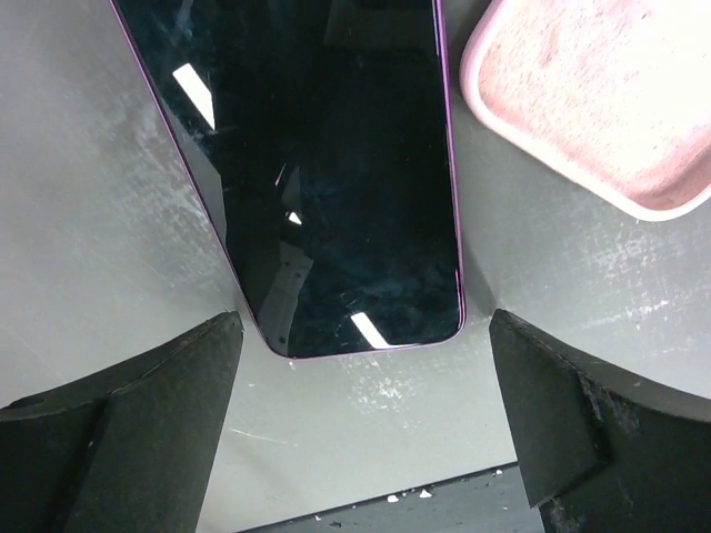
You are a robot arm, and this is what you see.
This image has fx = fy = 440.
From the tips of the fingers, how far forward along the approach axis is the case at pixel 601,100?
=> 2.2cm.
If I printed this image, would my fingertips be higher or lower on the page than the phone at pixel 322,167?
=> In the image, the fingertips appear lower than the phone at pixel 322,167.
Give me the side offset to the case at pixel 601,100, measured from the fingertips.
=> Should be 6.0cm to the right.
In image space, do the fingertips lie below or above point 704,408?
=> In the picture, the fingertips are above point 704,408.
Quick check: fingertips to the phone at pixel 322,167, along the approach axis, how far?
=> Looks like 1.3cm.
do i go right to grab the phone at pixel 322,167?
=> no
